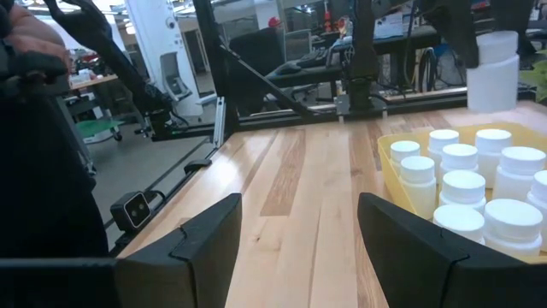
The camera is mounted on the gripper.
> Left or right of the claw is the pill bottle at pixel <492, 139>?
right
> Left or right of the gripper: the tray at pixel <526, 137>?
right
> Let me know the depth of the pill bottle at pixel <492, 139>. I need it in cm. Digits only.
33.8
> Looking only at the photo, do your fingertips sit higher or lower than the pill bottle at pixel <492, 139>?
lower
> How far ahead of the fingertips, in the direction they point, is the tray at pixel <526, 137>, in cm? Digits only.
24.9
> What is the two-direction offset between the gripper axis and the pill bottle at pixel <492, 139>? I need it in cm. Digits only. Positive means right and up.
25.7, -4.5
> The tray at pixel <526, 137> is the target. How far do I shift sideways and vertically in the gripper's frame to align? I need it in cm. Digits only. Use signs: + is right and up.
31.7, -4.8
